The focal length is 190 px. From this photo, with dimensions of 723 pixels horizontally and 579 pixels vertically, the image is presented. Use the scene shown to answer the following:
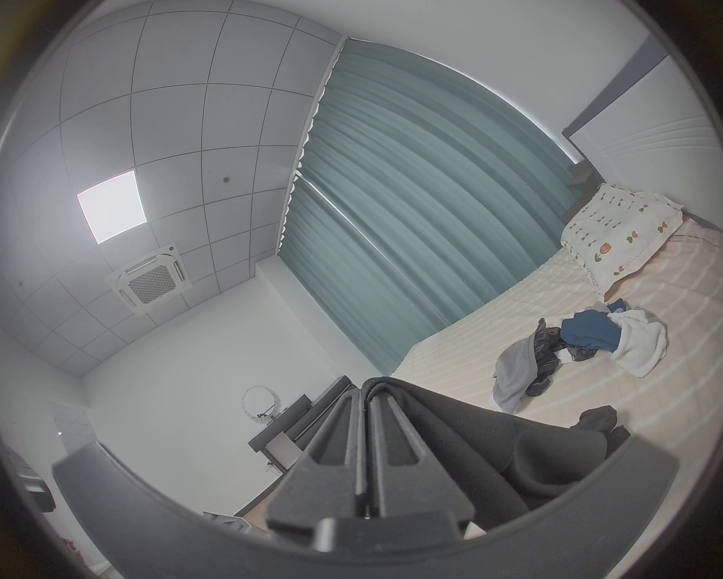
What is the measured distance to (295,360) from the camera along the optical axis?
293.4 cm

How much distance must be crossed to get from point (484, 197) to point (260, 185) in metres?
2.367

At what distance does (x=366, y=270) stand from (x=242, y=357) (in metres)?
2.327

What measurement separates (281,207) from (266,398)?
2.826 m

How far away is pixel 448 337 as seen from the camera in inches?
53.29

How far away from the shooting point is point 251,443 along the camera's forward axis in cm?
180.7

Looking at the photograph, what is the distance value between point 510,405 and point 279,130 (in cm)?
267.7

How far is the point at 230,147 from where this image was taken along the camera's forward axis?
4.577ft

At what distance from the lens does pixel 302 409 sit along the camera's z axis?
2313 millimetres

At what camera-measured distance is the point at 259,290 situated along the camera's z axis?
3.292m

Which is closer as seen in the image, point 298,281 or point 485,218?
point 485,218

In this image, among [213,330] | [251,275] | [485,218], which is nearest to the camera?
[485,218]

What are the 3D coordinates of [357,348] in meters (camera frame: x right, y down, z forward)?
(-0.062, 0.958, 3.140)

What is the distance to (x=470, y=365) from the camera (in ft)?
2.718

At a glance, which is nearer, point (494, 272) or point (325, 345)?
point (494, 272)

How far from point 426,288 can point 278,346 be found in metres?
2.442

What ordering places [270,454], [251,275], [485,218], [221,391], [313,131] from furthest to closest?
[251,275], [221,391], [270,454], [313,131], [485,218]

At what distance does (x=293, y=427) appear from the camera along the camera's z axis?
2151 mm

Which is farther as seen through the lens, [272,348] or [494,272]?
[272,348]

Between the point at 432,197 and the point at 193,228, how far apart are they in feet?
8.291

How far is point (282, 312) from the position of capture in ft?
10.440

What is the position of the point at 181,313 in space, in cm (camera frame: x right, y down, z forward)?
(-297.0, 38.3, 250.6)

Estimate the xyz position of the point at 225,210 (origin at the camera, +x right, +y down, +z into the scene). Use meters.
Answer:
(-1.619, -0.941, 1.941)
